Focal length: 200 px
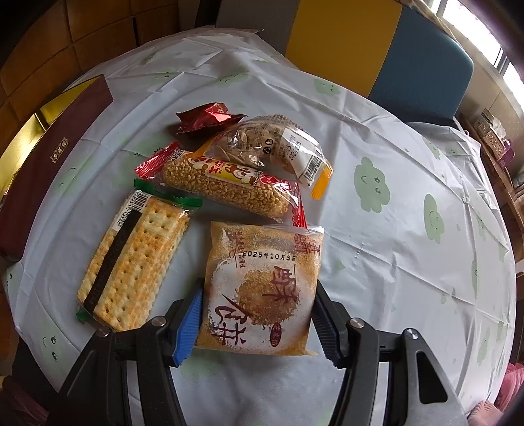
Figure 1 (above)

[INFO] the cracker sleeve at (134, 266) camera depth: 10.0 centimetres
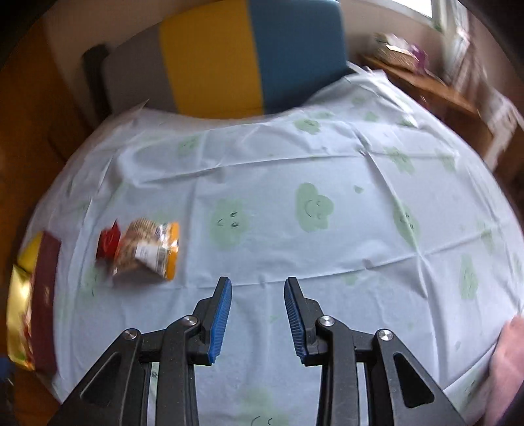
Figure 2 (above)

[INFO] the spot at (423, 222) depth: 19.1 centimetres
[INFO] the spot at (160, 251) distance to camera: 19.7 centimetres
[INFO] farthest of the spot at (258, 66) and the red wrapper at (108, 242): the spot at (258, 66)
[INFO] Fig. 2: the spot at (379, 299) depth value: 16.1 centimetres
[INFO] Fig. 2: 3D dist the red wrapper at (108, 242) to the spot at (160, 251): 8.0 centimetres
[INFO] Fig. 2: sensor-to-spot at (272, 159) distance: 27.4 centimetres
